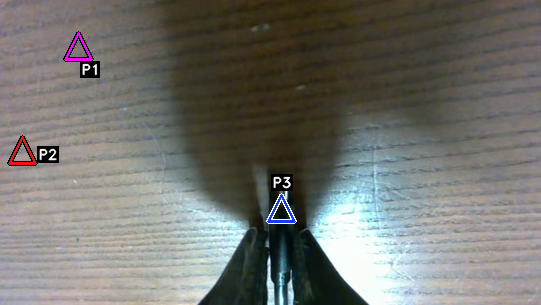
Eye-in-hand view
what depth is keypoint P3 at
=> 8.5 cm
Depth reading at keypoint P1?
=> 7.0 cm
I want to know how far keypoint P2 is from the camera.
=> 8.7 cm
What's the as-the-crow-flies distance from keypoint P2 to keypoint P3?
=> 8.5 cm
